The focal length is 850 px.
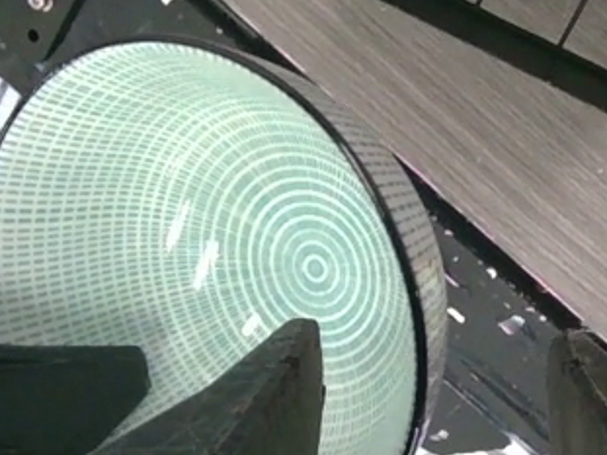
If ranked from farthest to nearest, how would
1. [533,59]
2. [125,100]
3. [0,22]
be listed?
1. [0,22]
2. [533,59]
3. [125,100]

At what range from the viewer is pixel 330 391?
19.5 cm

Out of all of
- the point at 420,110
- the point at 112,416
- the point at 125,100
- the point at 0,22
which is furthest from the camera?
the point at 0,22

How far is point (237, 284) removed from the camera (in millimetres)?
212

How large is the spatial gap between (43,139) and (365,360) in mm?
83

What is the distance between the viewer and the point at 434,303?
0.502 feet

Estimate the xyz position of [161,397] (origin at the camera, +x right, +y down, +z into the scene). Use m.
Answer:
(-0.033, 0.041, 0.213)

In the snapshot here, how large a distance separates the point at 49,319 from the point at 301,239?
64 millimetres

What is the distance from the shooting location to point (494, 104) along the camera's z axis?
354mm

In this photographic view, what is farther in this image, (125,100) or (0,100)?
(0,100)

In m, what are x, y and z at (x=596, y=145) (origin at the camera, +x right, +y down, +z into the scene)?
(0.123, -0.035, 0.340)

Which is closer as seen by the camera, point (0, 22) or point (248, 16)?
point (248, 16)

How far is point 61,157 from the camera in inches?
7.70

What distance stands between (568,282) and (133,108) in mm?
240

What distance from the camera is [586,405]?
9.8cm

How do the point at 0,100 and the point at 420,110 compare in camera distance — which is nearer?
the point at 420,110

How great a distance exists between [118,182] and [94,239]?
0.053 feet

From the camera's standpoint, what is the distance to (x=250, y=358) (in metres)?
0.12

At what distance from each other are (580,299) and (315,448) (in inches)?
10.29

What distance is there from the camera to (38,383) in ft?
0.66

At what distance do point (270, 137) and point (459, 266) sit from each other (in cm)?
22.0

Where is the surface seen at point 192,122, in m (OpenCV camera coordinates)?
(-0.023, -0.023, 0.188)

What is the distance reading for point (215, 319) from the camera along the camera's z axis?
21.5cm
